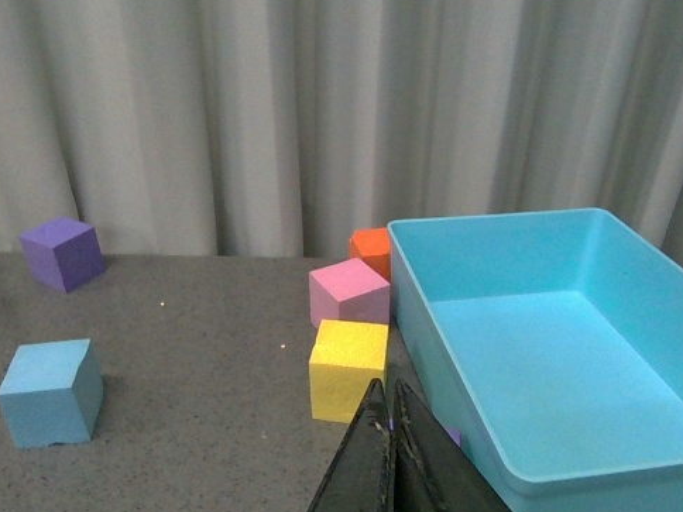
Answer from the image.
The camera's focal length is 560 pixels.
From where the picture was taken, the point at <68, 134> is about 67 centimeters away.
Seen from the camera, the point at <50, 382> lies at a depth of 42 centimeters.
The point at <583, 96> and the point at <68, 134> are 60 centimeters apart.
